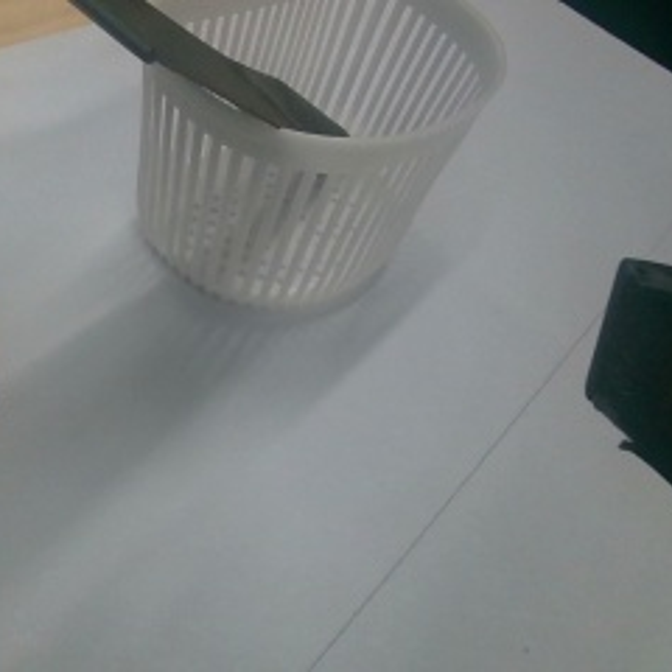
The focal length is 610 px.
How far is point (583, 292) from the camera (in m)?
0.303
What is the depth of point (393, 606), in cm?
19.6
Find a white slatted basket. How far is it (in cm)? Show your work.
Pixel: (275, 208)
Edge pixels: (141, 154), (449, 154)
Span in pixels = 449 - 141 = 308 px
Real span ≈ 10.7 cm
Distance = focal length * real span / span in pixels = 610 * 10.7 / 308 = 21.2 cm
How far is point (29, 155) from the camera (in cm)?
27.2
